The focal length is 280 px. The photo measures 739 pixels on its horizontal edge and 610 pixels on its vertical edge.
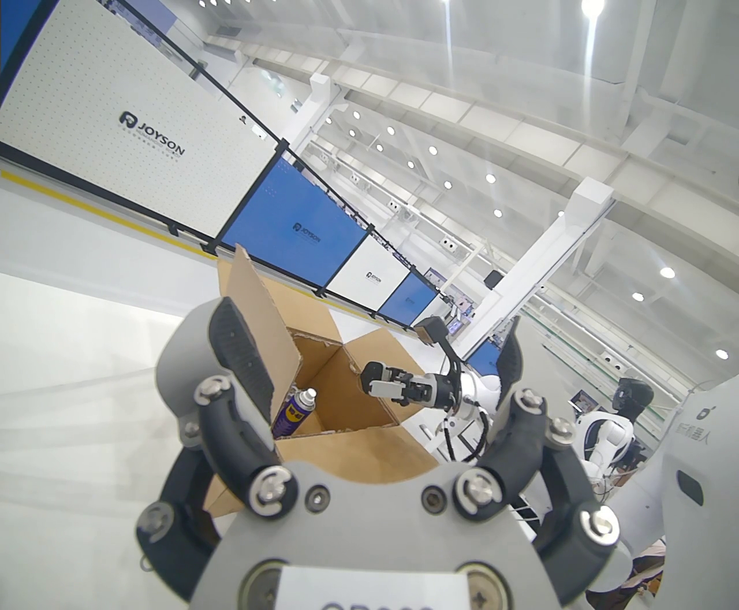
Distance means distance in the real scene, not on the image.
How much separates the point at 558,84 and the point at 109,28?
8.645m

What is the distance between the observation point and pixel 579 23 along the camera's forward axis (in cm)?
499.3

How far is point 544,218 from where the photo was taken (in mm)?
8319

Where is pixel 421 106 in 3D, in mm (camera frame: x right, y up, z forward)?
(1374, 6069, 8211)

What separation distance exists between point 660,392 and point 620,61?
876.4 centimetres

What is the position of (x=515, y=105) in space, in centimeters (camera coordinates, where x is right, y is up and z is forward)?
(378.1, 545.0, 720.8)

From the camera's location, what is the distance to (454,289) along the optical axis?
8.727 metres

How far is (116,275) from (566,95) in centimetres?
934.1

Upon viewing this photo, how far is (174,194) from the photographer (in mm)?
2051

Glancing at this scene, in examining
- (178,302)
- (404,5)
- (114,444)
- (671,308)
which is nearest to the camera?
(114,444)

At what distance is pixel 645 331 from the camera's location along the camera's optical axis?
8.155m

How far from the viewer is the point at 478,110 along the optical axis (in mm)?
7875

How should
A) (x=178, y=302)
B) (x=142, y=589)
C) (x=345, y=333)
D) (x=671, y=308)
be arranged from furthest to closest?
(x=671, y=308), (x=345, y=333), (x=178, y=302), (x=142, y=589)

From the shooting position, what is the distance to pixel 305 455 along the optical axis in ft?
1.026

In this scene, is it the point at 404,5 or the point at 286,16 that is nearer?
the point at 404,5

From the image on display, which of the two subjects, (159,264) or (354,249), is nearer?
(159,264)

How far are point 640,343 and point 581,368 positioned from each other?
6.370ft

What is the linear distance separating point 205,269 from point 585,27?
837.9 centimetres

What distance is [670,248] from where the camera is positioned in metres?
6.530

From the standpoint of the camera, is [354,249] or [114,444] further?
[354,249]

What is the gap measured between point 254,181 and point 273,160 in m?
0.248

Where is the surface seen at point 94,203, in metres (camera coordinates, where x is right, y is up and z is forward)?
(-1.941, 0.700, 1.767)

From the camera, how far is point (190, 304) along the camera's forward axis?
1744mm
